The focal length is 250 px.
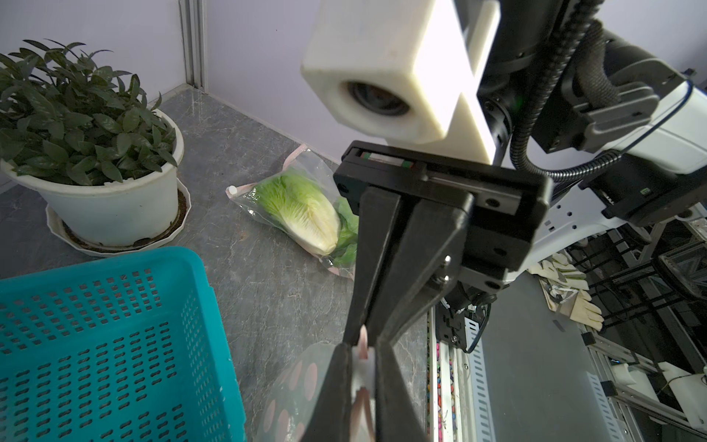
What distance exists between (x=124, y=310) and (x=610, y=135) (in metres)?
0.487

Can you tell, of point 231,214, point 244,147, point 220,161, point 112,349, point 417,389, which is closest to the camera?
point 112,349

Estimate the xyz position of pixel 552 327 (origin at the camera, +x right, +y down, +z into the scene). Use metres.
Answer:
(0.532, 0.279, 0.672)

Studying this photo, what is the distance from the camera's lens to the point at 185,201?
0.443 m

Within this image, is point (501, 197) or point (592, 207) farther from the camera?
point (592, 207)

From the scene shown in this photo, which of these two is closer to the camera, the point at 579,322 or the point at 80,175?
the point at 80,175

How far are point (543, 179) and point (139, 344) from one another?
0.449 m

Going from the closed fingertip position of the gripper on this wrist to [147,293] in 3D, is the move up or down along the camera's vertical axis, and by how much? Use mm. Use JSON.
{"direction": "down", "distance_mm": 38}

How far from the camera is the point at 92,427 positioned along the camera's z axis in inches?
10.49

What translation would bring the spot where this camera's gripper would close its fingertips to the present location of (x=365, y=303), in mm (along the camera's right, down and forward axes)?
(4, -17, 9)

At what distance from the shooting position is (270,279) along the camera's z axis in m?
0.436

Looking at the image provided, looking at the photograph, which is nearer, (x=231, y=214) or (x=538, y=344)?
(x=231, y=214)

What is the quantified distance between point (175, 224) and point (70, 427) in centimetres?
25.0

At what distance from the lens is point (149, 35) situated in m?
0.507

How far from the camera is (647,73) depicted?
0.132 m

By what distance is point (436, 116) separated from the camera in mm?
61

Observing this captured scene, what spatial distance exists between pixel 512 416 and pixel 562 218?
1.252 ft

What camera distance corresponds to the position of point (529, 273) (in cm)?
77.0

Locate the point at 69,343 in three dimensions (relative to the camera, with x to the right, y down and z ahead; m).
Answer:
(-0.337, 0.138, 0.290)

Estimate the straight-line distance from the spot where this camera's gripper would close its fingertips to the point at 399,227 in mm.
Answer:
55

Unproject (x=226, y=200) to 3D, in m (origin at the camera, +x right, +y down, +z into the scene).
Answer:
(-0.255, -0.032, 0.488)

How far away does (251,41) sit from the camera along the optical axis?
0.572 metres

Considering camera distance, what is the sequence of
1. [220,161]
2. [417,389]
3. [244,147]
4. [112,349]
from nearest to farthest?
[112,349], [417,389], [220,161], [244,147]

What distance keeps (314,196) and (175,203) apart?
0.226 m

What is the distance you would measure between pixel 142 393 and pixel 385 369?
375mm

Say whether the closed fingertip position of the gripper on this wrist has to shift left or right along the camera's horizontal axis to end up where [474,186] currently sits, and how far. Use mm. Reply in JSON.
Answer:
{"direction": "right", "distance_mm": 52}

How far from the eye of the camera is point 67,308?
26.6cm
